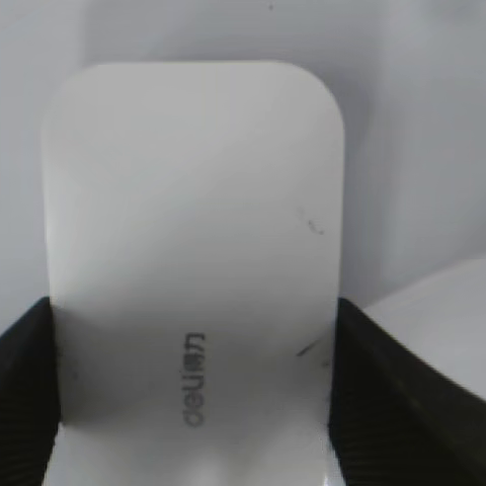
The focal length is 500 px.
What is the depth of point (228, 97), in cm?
9.5
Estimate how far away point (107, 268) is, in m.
0.102
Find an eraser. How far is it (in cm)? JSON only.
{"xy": [193, 233], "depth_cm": 10.0}
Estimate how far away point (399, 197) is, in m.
0.122
